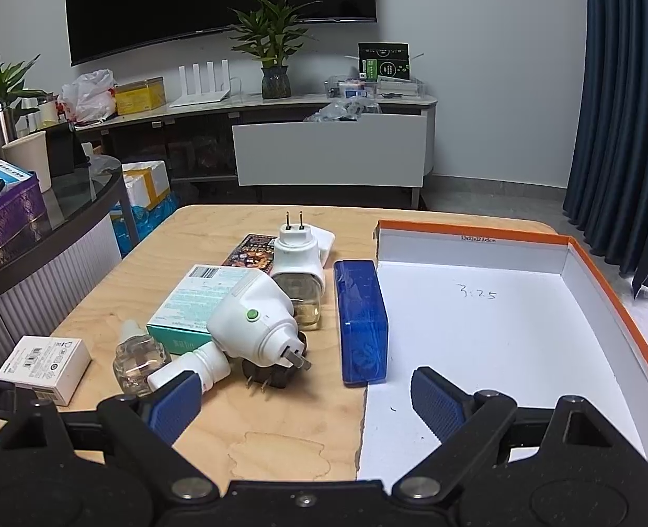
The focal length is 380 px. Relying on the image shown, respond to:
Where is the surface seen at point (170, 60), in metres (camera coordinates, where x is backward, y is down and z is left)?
(-1.456, -0.902, 0.661)

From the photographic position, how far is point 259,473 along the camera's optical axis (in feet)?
0.71

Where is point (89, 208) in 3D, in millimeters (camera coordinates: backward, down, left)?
(-482, -83, 333)

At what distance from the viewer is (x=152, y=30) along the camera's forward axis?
1346mm

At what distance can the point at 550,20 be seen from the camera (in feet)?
3.90

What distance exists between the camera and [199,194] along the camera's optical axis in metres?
1.64

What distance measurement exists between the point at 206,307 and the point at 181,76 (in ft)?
4.94

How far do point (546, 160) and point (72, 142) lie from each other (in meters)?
1.80

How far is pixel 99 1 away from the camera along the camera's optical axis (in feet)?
4.12

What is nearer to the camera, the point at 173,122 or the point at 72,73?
the point at 173,122

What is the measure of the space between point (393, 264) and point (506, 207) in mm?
1365

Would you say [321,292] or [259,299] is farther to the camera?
[321,292]

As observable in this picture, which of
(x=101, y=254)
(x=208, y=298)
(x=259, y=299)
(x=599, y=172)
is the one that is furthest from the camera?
(x=599, y=172)

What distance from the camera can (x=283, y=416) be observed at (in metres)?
0.26

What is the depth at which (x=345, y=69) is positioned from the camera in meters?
1.47

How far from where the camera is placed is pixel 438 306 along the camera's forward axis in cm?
35.7

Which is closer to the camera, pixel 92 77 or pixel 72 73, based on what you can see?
pixel 92 77

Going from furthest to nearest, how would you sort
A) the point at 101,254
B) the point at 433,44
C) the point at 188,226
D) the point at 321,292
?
the point at 433,44, the point at 101,254, the point at 188,226, the point at 321,292

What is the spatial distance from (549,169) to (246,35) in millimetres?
1422

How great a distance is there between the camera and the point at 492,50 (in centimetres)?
132.8

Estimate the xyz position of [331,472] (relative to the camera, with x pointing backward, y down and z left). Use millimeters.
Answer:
(-218, 129, -6)

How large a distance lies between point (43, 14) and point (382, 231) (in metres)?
2.15

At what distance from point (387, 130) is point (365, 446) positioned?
1.05 metres
